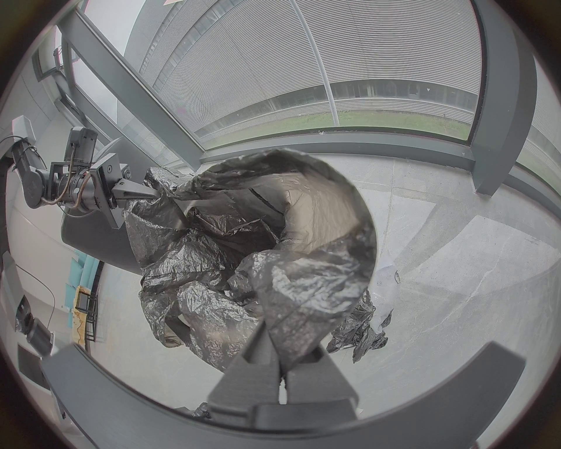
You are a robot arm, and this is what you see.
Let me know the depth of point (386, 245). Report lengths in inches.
11.7 in.
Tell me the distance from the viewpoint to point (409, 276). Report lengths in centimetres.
24.6 cm.
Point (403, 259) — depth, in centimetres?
26.7 cm.
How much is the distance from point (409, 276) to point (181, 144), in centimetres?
131.3 cm.
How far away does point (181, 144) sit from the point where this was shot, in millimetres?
860 mm.
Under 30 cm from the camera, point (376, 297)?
Yes.
